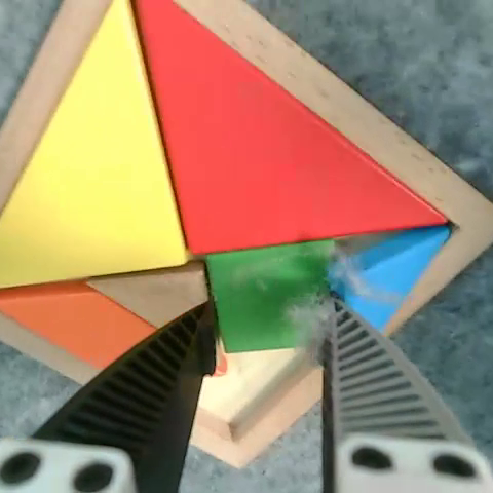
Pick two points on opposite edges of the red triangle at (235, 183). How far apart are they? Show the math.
Physical span ≈ 4.6 cm
Endpoints: (188, 244), (299, 102)
Span in the image = √((299 − 188)² + (244 − 102)²) = 180 px
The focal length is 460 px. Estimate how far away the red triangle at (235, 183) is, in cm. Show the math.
Distance = focal length × physical span ÷ span in the image = 460 × 4.6 ÷ 180 = 11.8 cm
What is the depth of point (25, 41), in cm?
11.7
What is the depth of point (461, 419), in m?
0.159
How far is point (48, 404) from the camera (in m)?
0.170
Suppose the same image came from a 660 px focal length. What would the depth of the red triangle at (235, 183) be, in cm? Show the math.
Distance = focal length × physical span ÷ span in the image = 660 × 4.6 ÷ 180 = 16.9 cm
